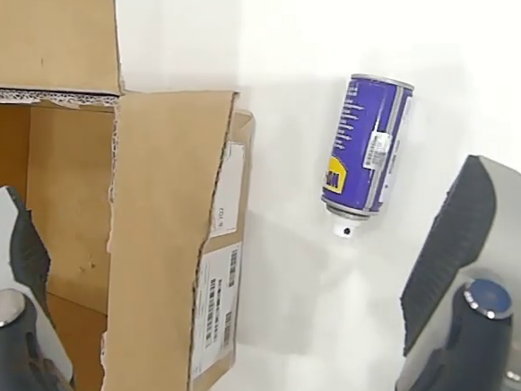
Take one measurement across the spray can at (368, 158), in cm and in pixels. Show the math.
Physical size ≈ 4.2 cm
Endpoints: (332, 149), (393, 164)
Apparent size = √((393 - 332)² + (164 - 149)²) = 63 px
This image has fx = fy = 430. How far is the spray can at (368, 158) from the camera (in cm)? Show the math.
Distance from the camera = focal length × physical size / apparent size = 430 × 4.2 / 63 = 28.7 cm
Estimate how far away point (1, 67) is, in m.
0.296
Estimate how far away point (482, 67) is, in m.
0.299
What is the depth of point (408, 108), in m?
0.300
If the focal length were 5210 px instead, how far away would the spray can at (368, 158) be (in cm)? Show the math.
Distance from the camera = focal length × physical size / apparent size = 5210 × 4.2 / 63 = 347.3 cm
